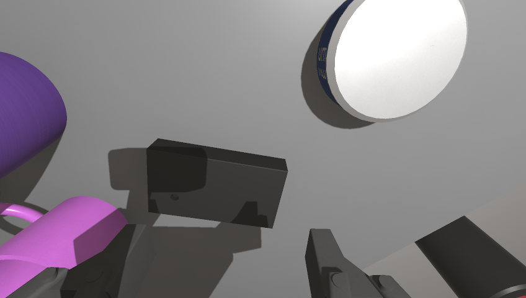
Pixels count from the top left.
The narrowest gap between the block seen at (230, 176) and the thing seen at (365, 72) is 2.5 inches.
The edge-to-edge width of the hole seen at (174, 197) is 0.3 inches.
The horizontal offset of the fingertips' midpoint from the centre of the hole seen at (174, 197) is 2.8 inches.
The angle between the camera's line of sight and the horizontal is 65°.
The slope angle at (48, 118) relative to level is 82°.
